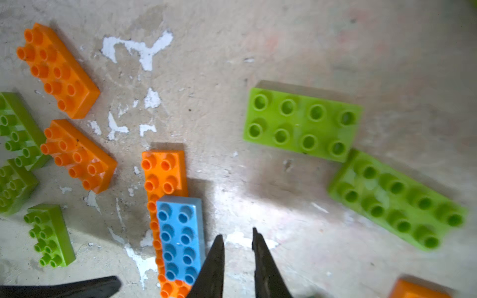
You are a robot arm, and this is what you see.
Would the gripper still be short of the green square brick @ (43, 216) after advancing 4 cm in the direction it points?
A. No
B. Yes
B
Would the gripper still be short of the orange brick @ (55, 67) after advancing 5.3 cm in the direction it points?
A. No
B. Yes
B
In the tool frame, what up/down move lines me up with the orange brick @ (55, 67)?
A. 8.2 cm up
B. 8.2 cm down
A
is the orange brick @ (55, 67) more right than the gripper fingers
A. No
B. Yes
A
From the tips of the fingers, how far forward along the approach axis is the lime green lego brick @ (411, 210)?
1.1 cm
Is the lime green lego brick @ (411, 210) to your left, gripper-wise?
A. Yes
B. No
B
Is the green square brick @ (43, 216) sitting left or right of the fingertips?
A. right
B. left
B
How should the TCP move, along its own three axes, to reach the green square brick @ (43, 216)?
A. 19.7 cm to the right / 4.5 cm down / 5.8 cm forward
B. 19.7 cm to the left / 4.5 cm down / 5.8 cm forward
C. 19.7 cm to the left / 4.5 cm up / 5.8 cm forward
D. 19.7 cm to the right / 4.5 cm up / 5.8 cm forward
B
